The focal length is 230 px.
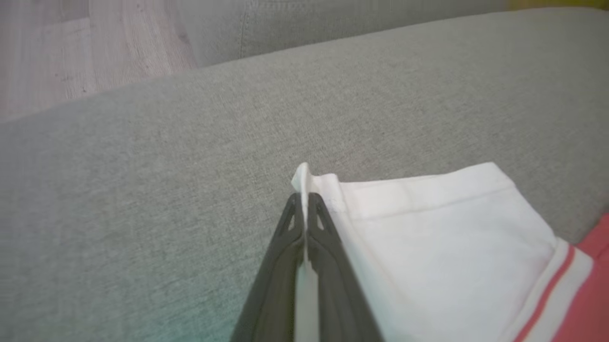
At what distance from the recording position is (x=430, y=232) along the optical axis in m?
0.112

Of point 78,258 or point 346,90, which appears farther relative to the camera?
point 346,90

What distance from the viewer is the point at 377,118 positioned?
0.143 meters

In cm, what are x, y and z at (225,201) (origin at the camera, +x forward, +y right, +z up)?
(11.3, -3.8, -1.0)

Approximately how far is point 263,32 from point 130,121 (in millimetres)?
205

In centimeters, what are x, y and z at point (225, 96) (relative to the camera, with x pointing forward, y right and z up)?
(14.6, -4.9, 5.4)

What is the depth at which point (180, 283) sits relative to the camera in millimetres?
96

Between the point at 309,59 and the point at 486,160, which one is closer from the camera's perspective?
the point at 486,160

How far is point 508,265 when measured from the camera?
10.6 centimetres

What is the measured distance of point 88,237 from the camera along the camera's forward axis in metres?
0.101

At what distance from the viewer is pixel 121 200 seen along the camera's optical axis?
109 mm

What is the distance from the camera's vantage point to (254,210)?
112mm

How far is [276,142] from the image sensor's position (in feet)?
0.427

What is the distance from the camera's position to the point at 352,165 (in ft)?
0.415

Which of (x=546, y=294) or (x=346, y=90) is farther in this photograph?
(x=346, y=90)

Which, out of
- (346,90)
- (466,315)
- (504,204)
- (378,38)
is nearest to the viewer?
(466,315)

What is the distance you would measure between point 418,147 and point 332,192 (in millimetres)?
61

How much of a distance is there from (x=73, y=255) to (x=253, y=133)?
100 millimetres

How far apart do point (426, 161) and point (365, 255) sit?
68 millimetres

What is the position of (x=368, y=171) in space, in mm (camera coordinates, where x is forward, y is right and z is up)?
(126, 35, 5)

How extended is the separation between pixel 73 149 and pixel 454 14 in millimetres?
500

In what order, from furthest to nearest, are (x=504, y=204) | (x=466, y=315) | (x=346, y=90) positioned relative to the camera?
(x=346, y=90), (x=504, y=204), (x=466, y=315)

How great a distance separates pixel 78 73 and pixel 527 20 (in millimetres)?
915
